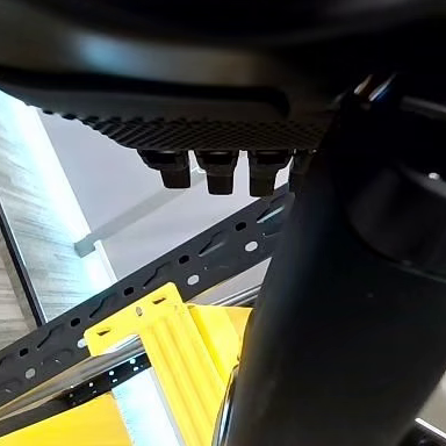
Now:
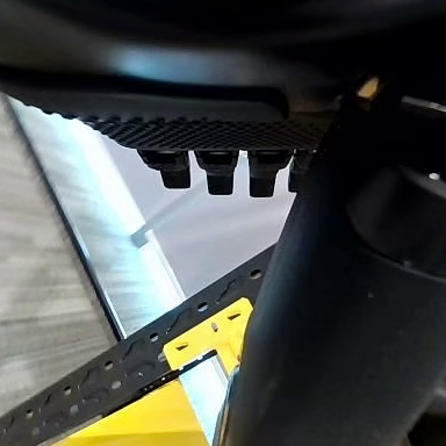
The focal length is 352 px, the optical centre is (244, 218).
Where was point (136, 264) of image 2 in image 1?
[78, 273]
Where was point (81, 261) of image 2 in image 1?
[15, 267]
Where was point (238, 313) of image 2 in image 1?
[164, 297]
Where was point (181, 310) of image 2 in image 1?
[106, 295]
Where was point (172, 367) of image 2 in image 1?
[92, 353]
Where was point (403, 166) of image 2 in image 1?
on the gripper
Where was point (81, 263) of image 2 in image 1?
[15, 268]
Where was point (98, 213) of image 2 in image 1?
[41, 217]
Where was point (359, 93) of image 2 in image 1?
on the gripper
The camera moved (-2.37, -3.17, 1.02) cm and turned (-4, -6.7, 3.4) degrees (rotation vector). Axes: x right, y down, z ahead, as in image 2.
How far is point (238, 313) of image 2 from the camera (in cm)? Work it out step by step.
Same point in image 1: (164, 297)
Lens distortion: small
Corrected for the turn = (164, 297) rotated by (4, 6.7, -3.4) degrees = (211, 274)
Disparity in y = 274 − 313 = -39 px
Pixels from centre = 274 − 218 = 56 px
Depth = (focal length × move down − pixels from centre × move ahead) ÷ disparity = (352 × (-3.17) − 56 × 1.02) ÷ (-39) = (-1115.84 − 57.12) ÷ (-39) = -1172.96 ÷ (-39) = 30.1 cm
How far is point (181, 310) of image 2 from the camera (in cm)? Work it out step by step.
Same point in image 1: (106, 295)
Lens distortion: small
Corrected for the turn = (106, 295) rotated by (4, 6.7, -3.4) degrees = (157, 274)
Disparity in y = 274 − 310 = -36 px
Pixels from centre = 274 − 218 = 56 px
Depth = (focal length × move down − pixels from centre × move ahead) ÷ disparity = (352 × (-3.17) − 56 × 1.02) ÷ (-36) = (-1115.84 − 57.12) ÷ (-36) = -1172.96 ÷ (-36) = 32.6 cm
